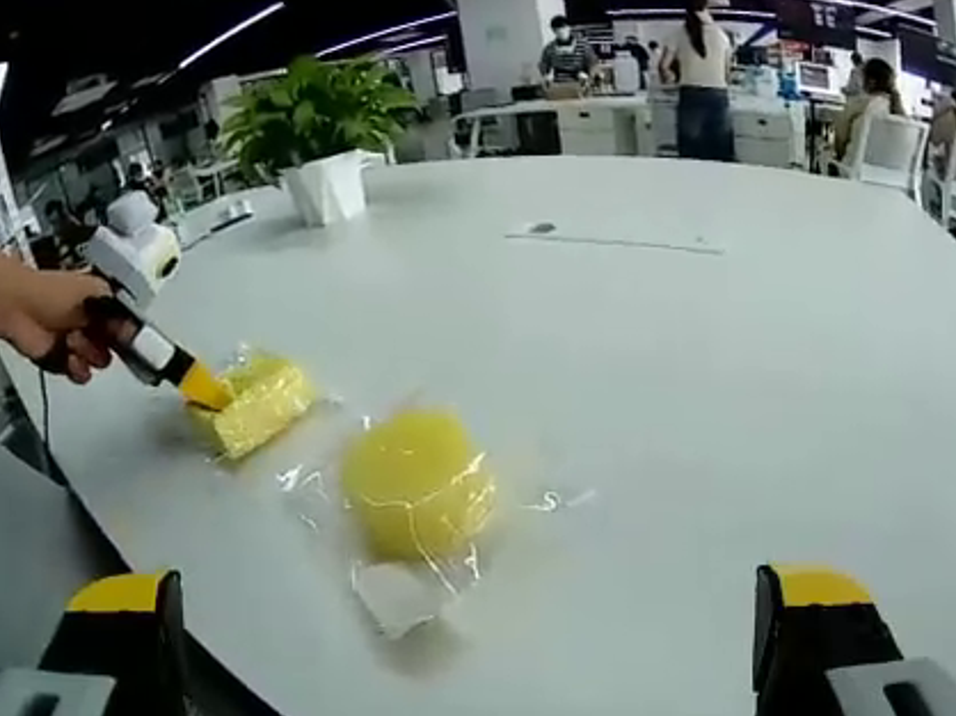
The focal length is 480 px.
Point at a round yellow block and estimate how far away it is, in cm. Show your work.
Location: (417, 481)
Edge pixels: (359, 518), (484, 456)
Apparent size = sqrt((484 - 359)^2 + (518 - 456)^2) = 140 px
Real size ≈ 7.2 cm
Depth = focal length * real size / apparent size = 480 * 7.2 / 140 = 24.7 cm
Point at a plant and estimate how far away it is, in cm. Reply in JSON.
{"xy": [316, 110], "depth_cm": 73.6}
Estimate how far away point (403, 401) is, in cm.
35.6
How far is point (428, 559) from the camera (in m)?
0.228
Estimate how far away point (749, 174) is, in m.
0.873
